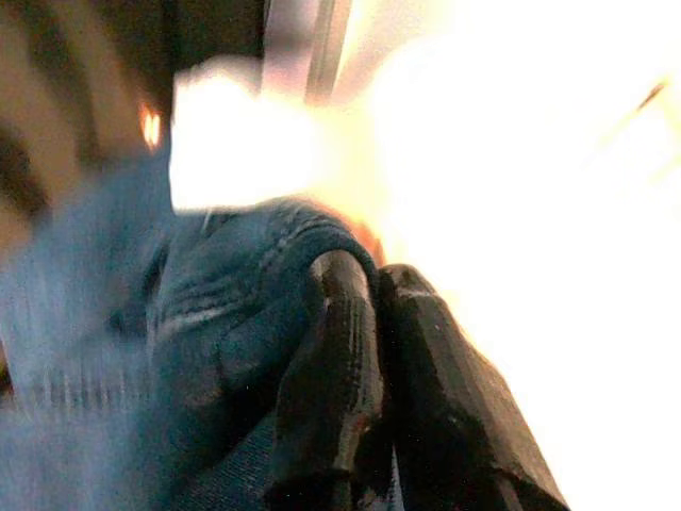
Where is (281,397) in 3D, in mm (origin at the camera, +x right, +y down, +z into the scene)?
(-9, 21, 63)

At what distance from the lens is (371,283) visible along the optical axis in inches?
3.79

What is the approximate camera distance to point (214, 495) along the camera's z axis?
0.088 metres

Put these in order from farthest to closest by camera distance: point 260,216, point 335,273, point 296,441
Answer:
1. point 260,216
2. point 335,273
3. point 296,441

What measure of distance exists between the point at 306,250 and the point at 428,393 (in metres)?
0.051

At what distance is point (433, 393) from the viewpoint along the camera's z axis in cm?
6.1

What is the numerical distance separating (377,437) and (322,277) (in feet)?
0.115

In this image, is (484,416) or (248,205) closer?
(484,416)

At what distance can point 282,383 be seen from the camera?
0.210ft

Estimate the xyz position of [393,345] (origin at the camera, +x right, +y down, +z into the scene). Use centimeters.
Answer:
(0.9, 1.6, 7.3)

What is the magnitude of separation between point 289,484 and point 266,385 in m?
0.041

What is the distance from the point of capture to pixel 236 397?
9.9 cm

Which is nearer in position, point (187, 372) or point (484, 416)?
point (484, 416)

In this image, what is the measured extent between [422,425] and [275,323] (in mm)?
48

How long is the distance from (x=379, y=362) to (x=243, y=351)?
0.046m

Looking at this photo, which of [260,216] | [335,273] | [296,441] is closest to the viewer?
[296,441]

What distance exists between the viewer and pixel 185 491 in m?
0.093

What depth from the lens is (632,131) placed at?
1.133 feet

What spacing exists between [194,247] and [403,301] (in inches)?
3.06

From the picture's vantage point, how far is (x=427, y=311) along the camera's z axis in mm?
74

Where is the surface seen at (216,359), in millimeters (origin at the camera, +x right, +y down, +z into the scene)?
(-30, 26, 104)

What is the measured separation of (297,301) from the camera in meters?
0.098

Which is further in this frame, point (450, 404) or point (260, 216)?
point (260, 216)
